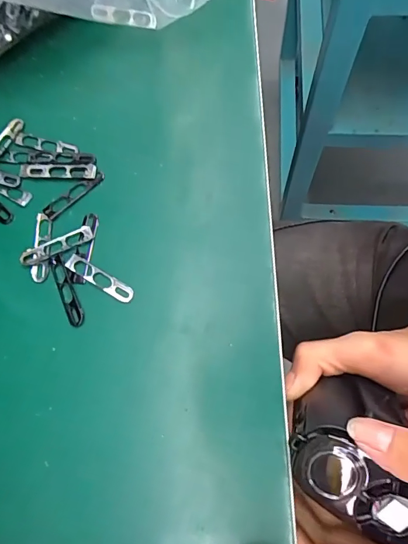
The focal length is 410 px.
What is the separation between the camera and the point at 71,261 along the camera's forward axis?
24.0 centimetres

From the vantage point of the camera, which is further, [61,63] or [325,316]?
[325,316]

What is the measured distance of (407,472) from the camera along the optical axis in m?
0.17

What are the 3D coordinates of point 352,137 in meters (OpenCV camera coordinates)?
(0.238, -0.216, 0.659)

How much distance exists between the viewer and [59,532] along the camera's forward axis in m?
0.20

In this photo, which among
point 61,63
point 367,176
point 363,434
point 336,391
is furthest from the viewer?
point 367,176

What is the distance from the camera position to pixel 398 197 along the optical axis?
106.6cm

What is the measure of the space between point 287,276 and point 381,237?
0.321 feet

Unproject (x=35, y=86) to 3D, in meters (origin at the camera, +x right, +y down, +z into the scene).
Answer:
(-0.118, -0.130, 0.289)

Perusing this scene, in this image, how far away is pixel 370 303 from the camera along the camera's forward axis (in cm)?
38.9

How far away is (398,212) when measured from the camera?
0.92 m

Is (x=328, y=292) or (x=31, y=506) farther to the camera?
(x=328, y=292)

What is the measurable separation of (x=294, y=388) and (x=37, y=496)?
0.14 metres

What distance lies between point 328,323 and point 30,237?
283 mm

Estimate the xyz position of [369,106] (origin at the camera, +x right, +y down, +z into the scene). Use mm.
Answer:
(262, -262, 653)

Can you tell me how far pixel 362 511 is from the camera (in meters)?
0.19

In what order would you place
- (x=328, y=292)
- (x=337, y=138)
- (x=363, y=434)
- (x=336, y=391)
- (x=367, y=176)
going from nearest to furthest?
(x=363, y=434) < (x=336, y=391) < (x=328, y=292) < (x=337, y=138) < (x=367, y=176)

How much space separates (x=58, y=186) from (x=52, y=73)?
0.305 ft

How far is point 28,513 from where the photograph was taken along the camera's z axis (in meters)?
0.20

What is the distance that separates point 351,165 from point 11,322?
95.5 centimetres

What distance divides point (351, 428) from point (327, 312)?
223mm

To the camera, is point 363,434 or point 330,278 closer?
point 363,434

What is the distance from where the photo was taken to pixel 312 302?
407 millimetres
